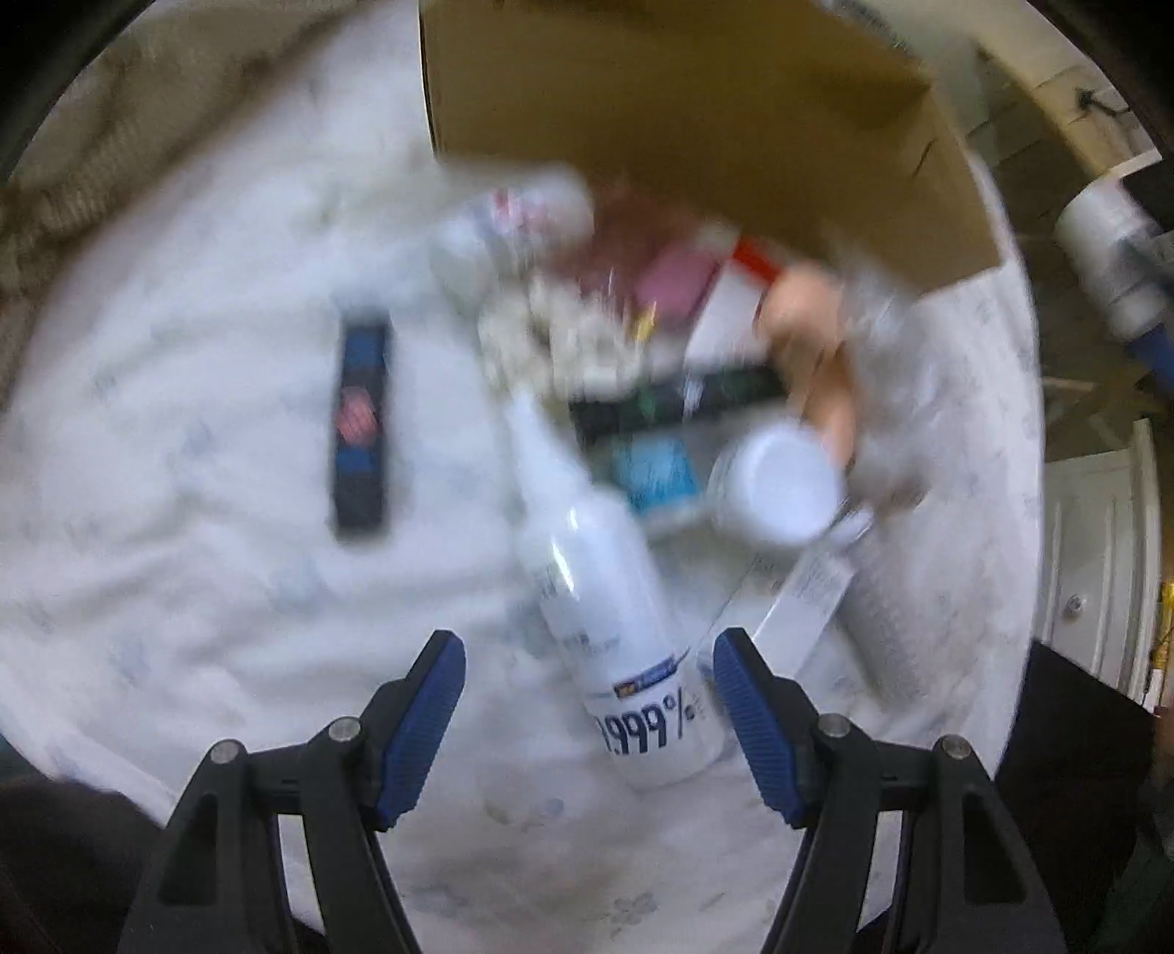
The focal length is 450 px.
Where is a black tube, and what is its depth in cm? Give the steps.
Location: (676, 408)
Opposite edges: (672, 378), (683, 422)
Size in pixels = √((683 − 672)² + (422 − 378)²) = 45 px
Real size ≈ 1.3 cm
Depth = focal length × real size / size in pixels = 450 × 1.3 / 45 = 13.0 cm
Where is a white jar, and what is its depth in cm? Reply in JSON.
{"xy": [778, 489], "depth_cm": 11.9}
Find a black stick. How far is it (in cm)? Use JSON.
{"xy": [360, 426], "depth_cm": 12.8}
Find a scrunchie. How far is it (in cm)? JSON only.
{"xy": [529, 342], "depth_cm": 13.9}
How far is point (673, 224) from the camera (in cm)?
16.8
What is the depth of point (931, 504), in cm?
19.1
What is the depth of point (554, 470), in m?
0.132
